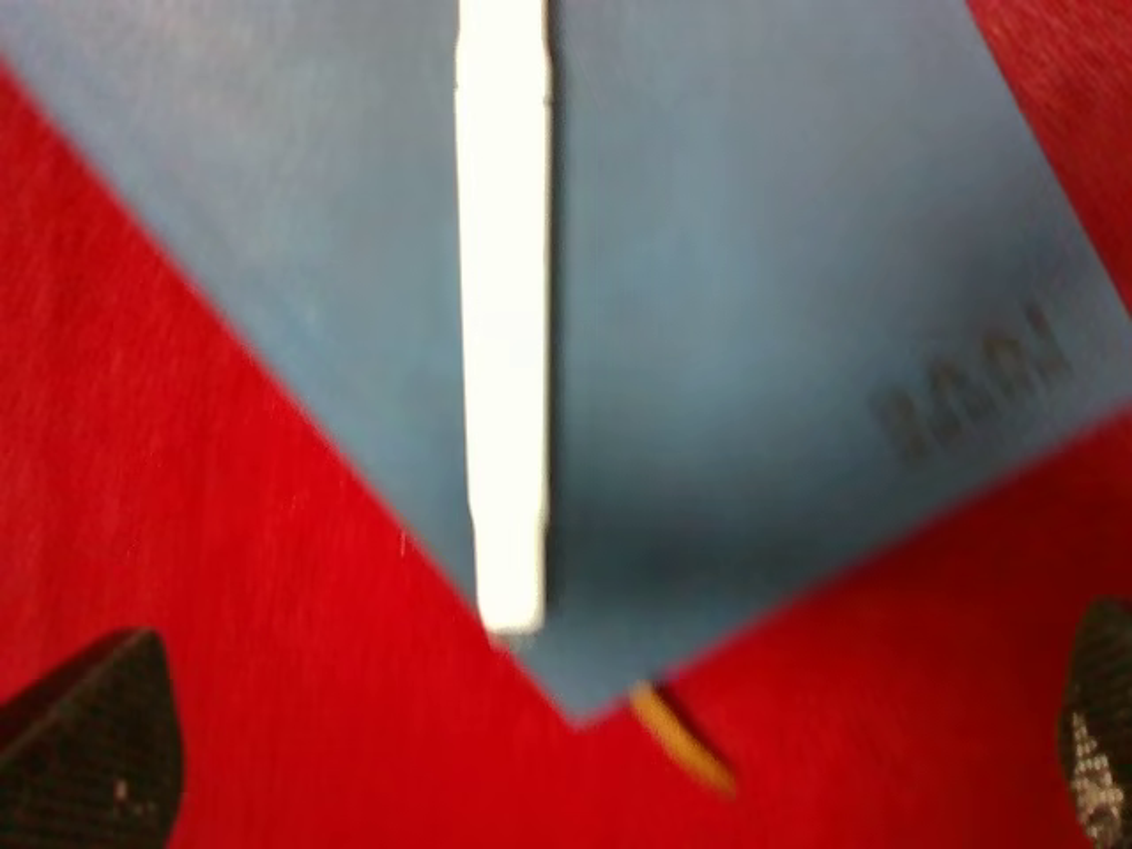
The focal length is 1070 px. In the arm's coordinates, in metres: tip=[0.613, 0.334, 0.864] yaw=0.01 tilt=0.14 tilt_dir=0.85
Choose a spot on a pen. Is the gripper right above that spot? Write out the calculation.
Pen: pixel (504, 354)
Where the gripper would land: (544, 427)
Offset right in the image ≈ -0.008 m
Offset up in the image ≈ 0.015 m
Image right, in the arm's axes = (cos(yaw), sin(yaw)) = (cos(0.01), sin(0.01)) = (1.000, 0.010)
Image up, in the arm's axes = (-sin(yaw), cos(yaw)) = (-0.010, 1.000)
Move = offset right · image right + offset up · image up = -0.008 · (1.000, 0.010) + 0.015 · (-0.010, 1.000) = (-0.008, 0.015) m
New position = tip + move = (0.613, 0.334) + (-0.008, 0.015) = (0.605, 0.349) m
Distance to move = √((-0.008)² + 0.015²) = 0.017 m
Lined up (within 0.02 m)? 0.017 < 0.02, so yes
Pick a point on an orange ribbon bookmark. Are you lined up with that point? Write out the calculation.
Orange ribbon bookmark: pixel (681, 740)
Where the gripper would land: (544, 427)
Offset right in the image ≈ 0.034 m
Offset up in the image ≈ -0.089 m
Image right, in the arm's axes = (cos(yaw), sin(yaw)) = (cos(0.01), sin(0.01)) = (1.000, 0.010)
Image up, in the arm's axes = (-sin(yaw), cos(yaw)) = (-0.010, 1.000)
Move = offset right · image right + offset up · image up = 0.034 · (1.000, 0.010) + (-0.089) · (-0.010, 1.000) = (0.035, -0.089) m
New position = tip + move = (0.613, 0.334) + (0.035, -0.089) = (0.648, 0.245) m
Distance to move = √(0.035² + (-0.089)²) = 0.096 m
Lined up (within 0.02 m)? 0.096 ≥ 0.02, so no
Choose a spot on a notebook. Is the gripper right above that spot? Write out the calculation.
Notebook: pixel (779, 266)
Where the gripper would land: (544, 427)
Offset right in the image ≈ 0.049 m
Offset up in the image ≈ 0.032 m
Image right, in the arm's axes = (cos(yaw), sin(yaw)) = (cos(0.01), sin(0.01)) = (1.000, 0.010)
Image up, in the arm's axes = (-sin(yaw), cos(yaw)) = (-0.010, 1.000)
Move = offset right · image right + offset up · image up = 0.049 · (1.000, 0.010) + 0.032 · (-0.010, 1.000) = (0.049, 0.032) m
New position = tip + move = (0.613, 0.334) + (0.049, 0.032) = (0.662, 0.366) m
Distance to move = √(0.049² + 0.032²) = 0.059 m
Lined up (within 0.02 m)? 0.059 ≥ 0.02, so no
